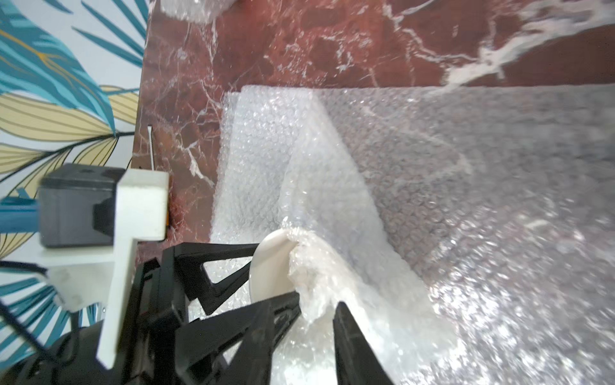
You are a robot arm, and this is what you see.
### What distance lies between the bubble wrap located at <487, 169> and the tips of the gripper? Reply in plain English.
16.3 cm.

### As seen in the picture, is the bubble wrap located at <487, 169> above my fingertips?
Yes.

